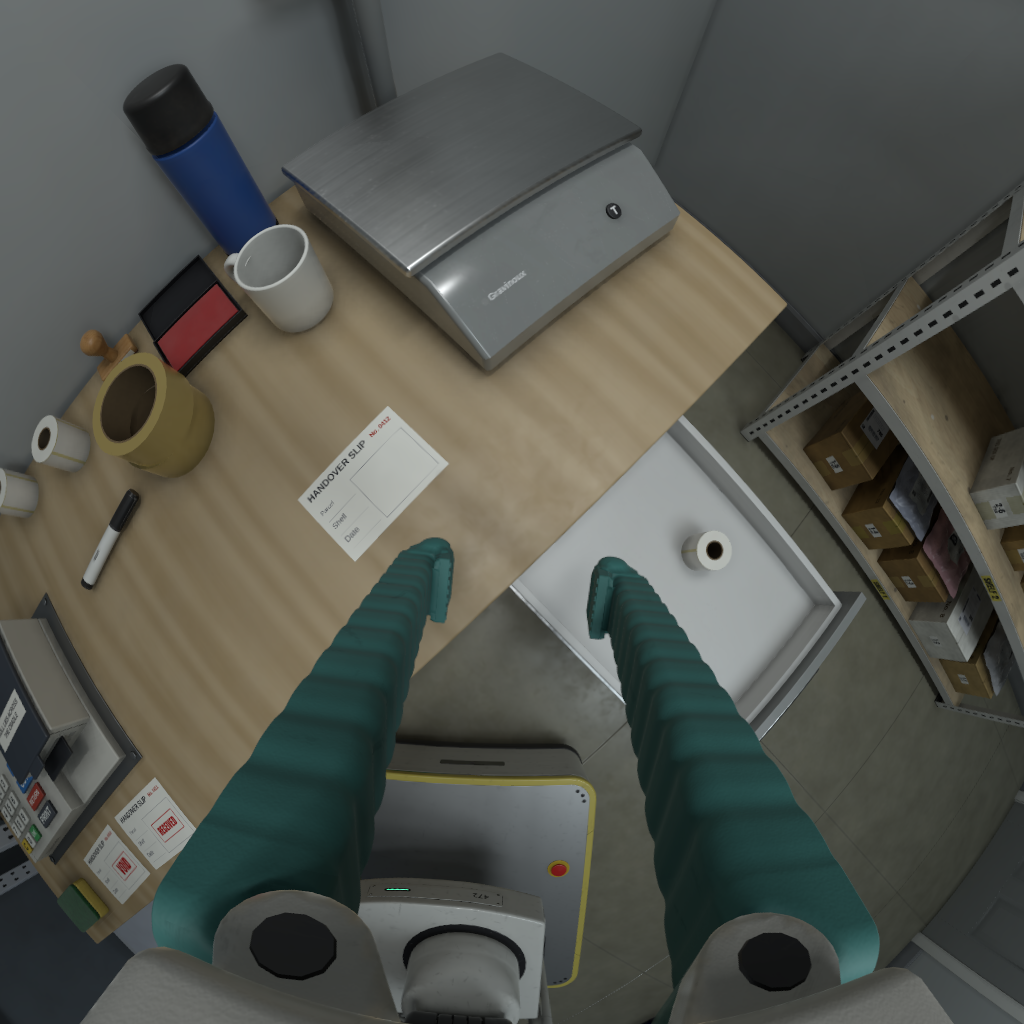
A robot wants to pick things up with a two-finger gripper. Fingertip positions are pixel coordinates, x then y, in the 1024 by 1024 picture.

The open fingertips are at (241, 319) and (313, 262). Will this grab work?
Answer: No

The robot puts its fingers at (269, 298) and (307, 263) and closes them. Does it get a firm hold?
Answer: No

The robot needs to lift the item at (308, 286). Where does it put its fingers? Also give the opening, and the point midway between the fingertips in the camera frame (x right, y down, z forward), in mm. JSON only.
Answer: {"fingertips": [[245, 299], [319, 247]], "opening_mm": 90, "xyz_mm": [-227, -236, 398]}

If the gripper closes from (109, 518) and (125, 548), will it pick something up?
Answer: Yes

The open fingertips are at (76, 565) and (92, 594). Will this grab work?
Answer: No

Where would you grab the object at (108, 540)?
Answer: [[99, 528], [126, 555]]

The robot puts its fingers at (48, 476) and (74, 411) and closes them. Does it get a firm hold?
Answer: Yes

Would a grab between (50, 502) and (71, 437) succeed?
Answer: No

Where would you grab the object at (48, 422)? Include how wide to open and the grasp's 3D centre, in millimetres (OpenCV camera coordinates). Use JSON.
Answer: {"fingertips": [[52, 475], [70, 414]], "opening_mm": 79, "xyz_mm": [-551, -82, 403]}

